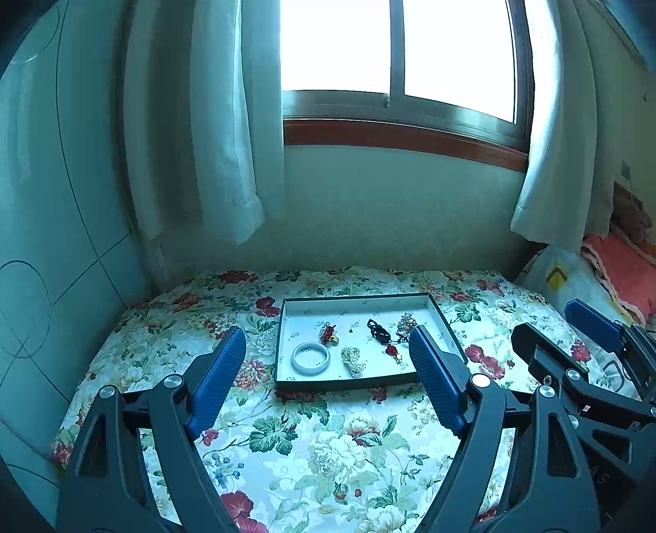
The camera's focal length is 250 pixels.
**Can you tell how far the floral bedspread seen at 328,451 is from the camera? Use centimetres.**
about 28.4 cm

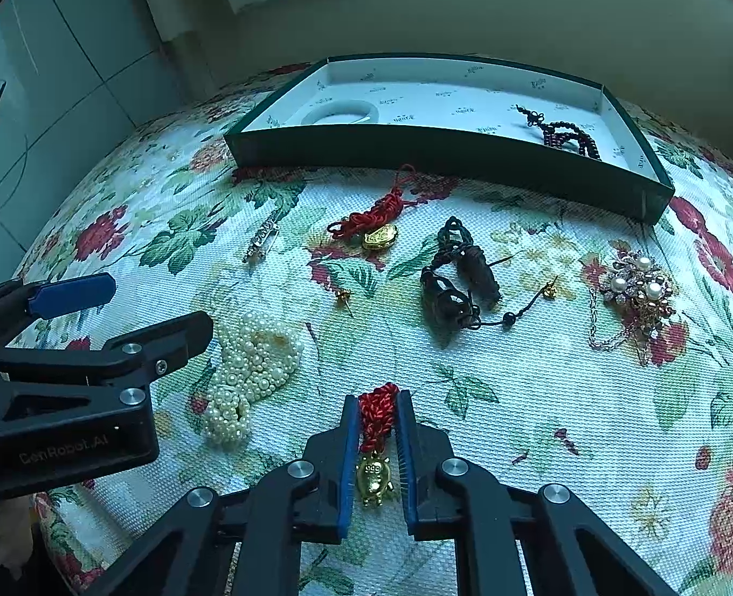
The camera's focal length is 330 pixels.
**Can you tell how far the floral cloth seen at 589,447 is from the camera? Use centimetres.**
about 10.2 cm

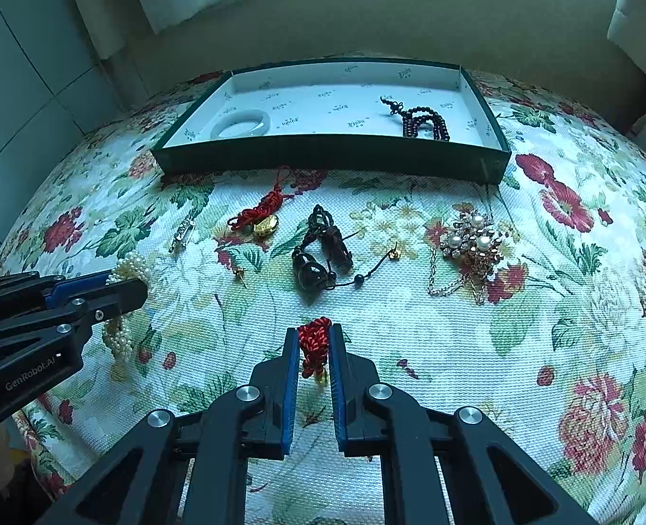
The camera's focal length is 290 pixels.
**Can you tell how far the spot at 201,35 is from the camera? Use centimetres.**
about 48.8 cm

